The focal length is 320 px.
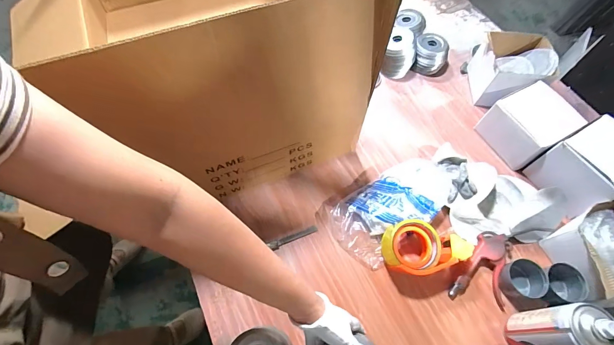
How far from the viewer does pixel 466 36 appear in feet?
3.38

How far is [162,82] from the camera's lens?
15.08 inches

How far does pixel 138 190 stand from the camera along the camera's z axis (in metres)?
0.28

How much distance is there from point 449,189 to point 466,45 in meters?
0.64

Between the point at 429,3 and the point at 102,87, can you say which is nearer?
the point at 102,87

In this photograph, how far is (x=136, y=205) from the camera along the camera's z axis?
0.939ft

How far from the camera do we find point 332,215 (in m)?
0.63

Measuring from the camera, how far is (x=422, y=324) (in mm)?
562

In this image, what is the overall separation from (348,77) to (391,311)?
0.42 m

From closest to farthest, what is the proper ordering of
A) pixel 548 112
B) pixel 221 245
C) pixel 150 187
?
pixel 150 187 < pixel 221 245 < pixel 548 112

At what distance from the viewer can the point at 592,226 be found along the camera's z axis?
0.58m

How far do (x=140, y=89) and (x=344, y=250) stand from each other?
0.44 m

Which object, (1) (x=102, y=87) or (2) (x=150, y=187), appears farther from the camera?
(1) (x=102, y=87)

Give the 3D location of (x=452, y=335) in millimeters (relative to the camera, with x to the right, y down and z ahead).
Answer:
(255, 285, 557)

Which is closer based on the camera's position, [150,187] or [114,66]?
[150,187]

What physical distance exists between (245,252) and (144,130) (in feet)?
0.73

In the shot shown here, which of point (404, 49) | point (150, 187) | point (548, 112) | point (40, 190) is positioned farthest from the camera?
point (404, 49)

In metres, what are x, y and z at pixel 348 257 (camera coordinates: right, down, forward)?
(0.080, 0.162, 0.611)

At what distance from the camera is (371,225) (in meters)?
0.62

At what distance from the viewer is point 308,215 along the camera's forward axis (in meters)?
0.64

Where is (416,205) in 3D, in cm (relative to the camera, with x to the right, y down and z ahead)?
(21.4, 6.4, 62.3)

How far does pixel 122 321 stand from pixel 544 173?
1425 millimetres

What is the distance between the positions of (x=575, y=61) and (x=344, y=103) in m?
1.46
